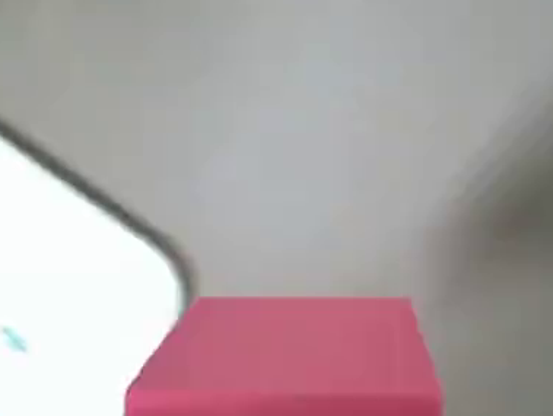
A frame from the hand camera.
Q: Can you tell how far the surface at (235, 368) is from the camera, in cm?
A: Approximately 12.4 cm.
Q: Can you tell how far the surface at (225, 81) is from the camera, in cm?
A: Approximately 31.4 cm.
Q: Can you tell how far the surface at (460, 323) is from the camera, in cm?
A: Approximately 29.1 cm.
